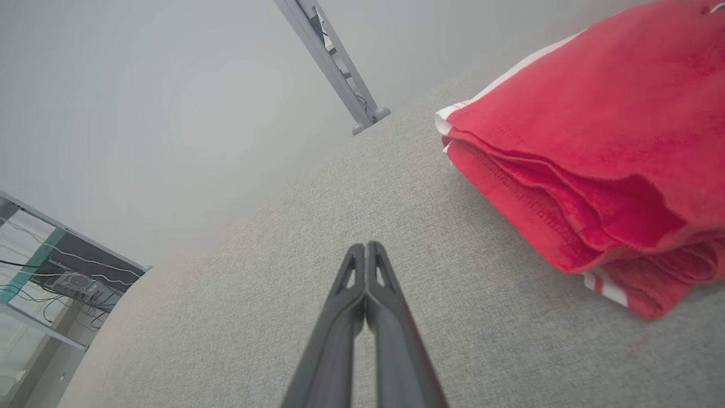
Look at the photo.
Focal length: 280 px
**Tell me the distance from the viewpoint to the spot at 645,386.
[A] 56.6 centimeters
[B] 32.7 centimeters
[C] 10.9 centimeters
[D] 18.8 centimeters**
[C] 10.9 centimeters

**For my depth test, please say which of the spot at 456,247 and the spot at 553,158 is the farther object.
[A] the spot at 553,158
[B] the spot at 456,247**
[B] the spot at 456,247

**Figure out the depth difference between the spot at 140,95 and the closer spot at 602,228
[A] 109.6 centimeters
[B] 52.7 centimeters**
[B] 52.7 centimeters

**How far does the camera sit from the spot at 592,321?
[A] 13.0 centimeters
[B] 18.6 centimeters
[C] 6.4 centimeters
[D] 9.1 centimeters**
[A] 13.0 centimeters

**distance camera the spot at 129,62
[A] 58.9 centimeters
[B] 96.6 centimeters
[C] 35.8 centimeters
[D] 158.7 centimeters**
[A] 58.9 centimeters

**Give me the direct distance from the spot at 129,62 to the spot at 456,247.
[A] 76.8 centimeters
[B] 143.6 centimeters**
[A] 76.8 centimeters

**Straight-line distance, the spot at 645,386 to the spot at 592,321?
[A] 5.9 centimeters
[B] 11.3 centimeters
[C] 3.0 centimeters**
[C] 3.0 centimeters

